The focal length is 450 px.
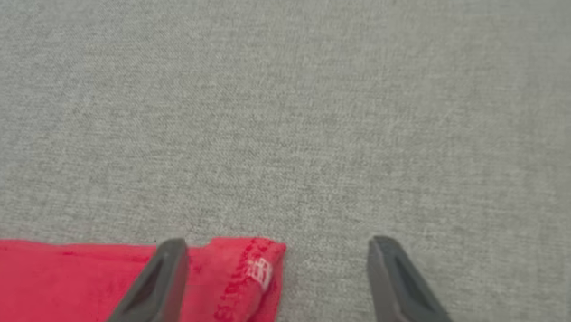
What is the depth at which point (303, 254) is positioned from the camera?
0.402 ft

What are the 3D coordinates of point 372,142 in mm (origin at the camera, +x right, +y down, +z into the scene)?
(27, -6, 139)

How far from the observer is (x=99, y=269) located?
0.12 metres

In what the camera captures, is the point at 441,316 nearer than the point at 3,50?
Yes

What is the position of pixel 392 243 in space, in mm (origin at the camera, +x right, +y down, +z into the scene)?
(24, 19, 100)

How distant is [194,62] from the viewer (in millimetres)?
172

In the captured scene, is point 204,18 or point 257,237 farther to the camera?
point 204,18

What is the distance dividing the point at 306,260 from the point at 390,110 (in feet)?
0.18

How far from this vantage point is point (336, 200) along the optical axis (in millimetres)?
129

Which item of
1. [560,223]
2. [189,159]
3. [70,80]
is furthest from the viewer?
[70,80]

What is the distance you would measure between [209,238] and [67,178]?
0.194 ft

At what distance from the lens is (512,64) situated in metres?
0.15

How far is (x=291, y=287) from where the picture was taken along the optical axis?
118 millimetres

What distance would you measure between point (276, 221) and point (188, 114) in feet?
0.18

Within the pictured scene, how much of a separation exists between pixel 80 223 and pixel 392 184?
0.10 metres

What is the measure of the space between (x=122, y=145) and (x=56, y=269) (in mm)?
48

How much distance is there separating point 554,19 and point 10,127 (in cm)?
20.3

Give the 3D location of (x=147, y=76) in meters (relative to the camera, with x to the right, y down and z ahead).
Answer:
(-0.054, -0.033, 0.172)

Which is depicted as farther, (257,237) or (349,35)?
(349,35)

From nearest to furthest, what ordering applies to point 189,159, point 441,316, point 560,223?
point 441,316
point 560,223
point 189,159

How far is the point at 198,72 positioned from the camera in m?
0.17

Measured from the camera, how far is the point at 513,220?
0.390 ft

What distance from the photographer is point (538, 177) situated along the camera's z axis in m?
0.12
